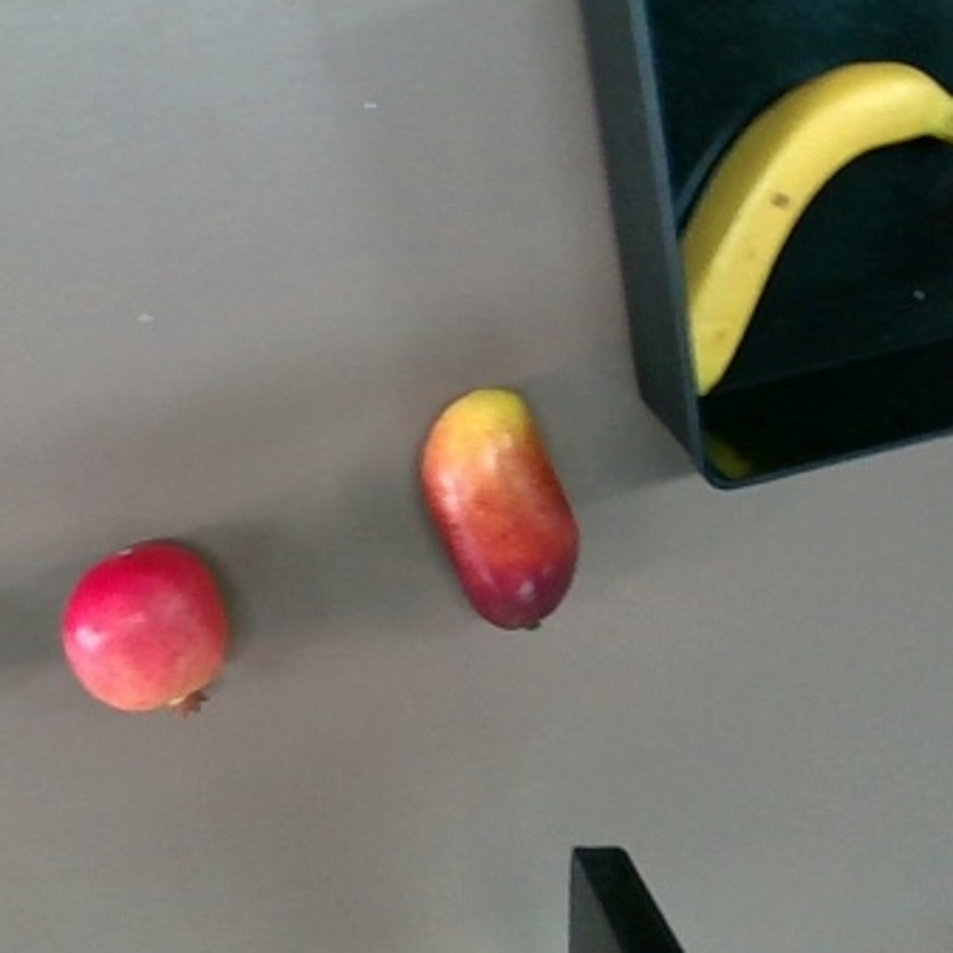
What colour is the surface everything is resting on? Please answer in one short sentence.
The surface is grey.
By how much should the gripper move forward to bring its tips level with the box @ (654, 196)? Roughly is fine.
28 centimetres.
What's the left-right, up-down, front-back correction to get the jaws on the banana @ (781, 207)? Roughly is fine.
22 centimetres right, 15 centimetres up, 34 centimetres forward.
If you want to line up with the box @ (654, 196), is it a left or a right move?
Right.
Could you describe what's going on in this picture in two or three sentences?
A plain grey surface is seen from above, with a round pinkish-red fruit that looks like a pomegranate on the left and a mango-like fruit near the middle. At the top right, a dark open container holds a banana. A dark pointed piece, probably part of the gripper, pokes in at the bottom edge.
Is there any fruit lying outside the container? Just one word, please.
Yes
